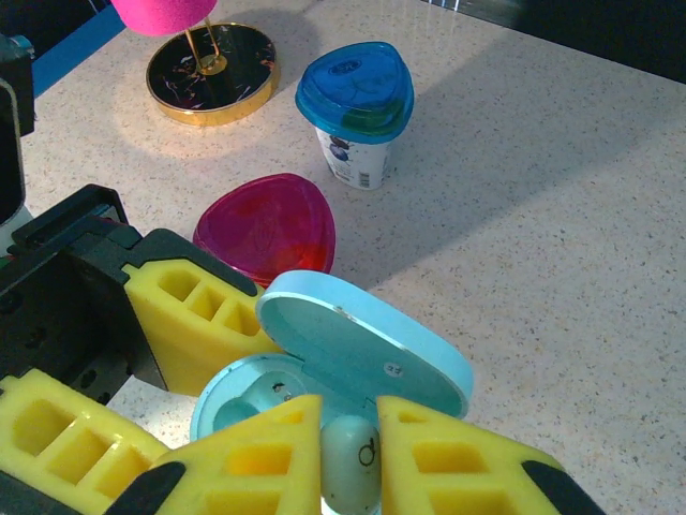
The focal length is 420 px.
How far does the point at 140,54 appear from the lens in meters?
0.54

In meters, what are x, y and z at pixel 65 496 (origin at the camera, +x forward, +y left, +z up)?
(0.086, 0.058, -0.049)

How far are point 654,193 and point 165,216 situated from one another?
48.0 centimetres

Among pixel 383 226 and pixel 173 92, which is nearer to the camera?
pixel 383 226

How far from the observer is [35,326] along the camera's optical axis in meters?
0.12

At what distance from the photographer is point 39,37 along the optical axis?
0.55 m

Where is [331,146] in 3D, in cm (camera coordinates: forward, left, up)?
(37.3, 1.1, 10.3)

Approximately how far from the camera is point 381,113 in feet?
1.09

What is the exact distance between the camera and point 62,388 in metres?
0.10

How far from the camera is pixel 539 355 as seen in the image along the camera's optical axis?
338 millimetres

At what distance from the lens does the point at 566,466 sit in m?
0.30

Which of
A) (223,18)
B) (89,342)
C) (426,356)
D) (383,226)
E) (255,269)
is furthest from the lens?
(223,18)

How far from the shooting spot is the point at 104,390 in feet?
0.50

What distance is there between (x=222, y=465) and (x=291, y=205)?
0.23 m

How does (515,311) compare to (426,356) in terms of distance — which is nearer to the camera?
(426,356)

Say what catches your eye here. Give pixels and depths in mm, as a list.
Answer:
- closed pink case (266, 225): 282 mm
- pale blue-grey earbud (352, 464): 86 mm

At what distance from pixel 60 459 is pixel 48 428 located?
11mm

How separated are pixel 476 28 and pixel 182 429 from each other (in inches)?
21.80
